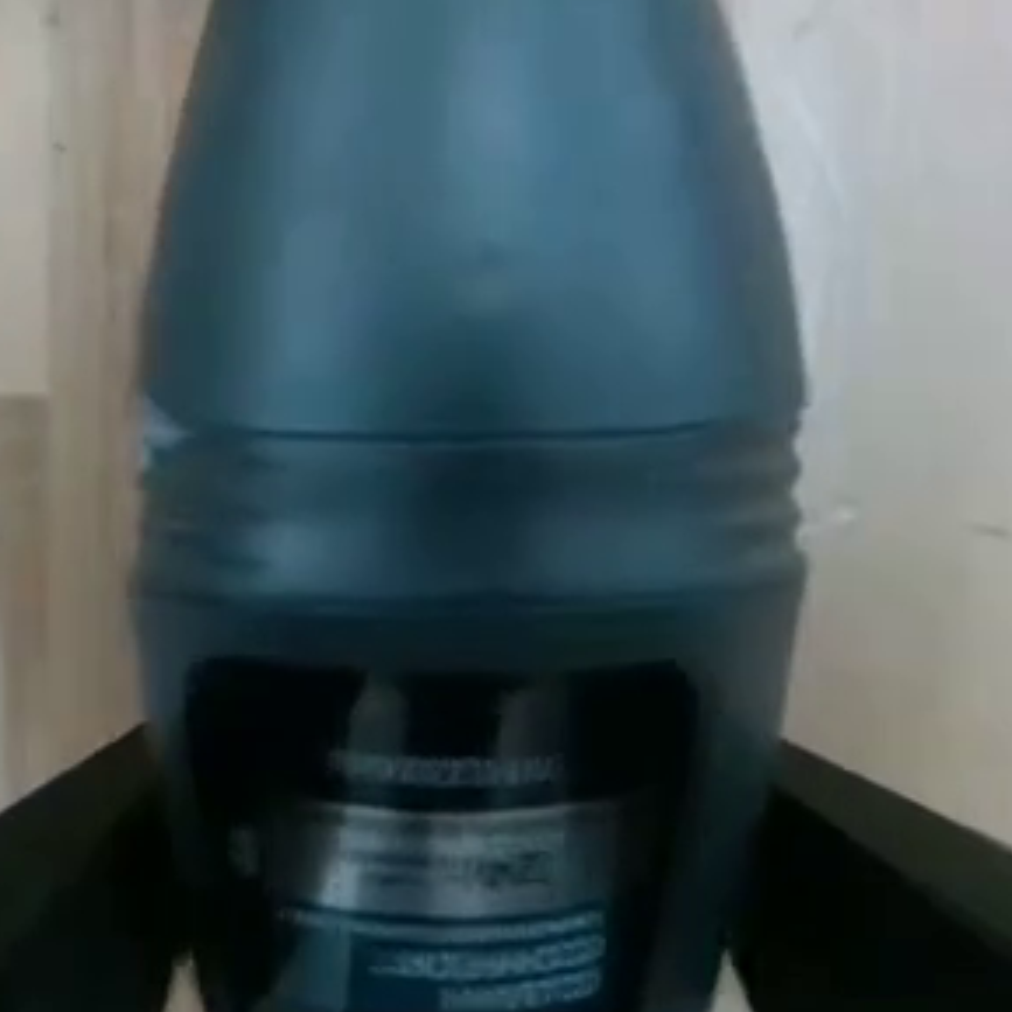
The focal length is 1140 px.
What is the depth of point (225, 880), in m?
0.076
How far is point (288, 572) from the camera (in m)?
0.067
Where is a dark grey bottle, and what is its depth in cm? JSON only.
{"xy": [467, 558], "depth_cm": 6.5}
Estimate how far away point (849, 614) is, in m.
0.104
